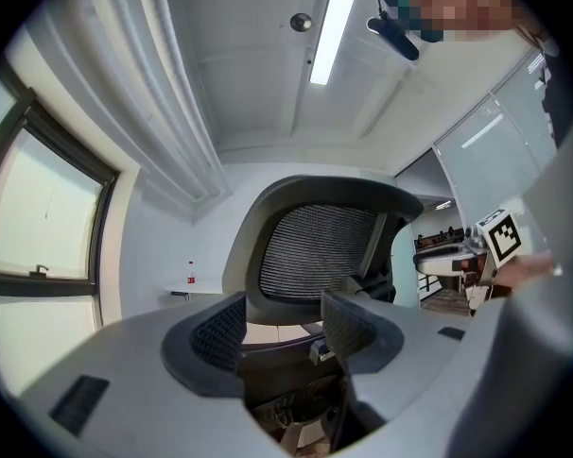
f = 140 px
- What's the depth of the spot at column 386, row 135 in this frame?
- 2.14 m.
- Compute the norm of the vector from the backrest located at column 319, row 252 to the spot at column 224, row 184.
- 1.73 m.
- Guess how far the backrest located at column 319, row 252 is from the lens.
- 0.16 m.
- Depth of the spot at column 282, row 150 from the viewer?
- 2.22 m.
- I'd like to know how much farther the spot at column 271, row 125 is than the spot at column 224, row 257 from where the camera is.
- 0.53 m.
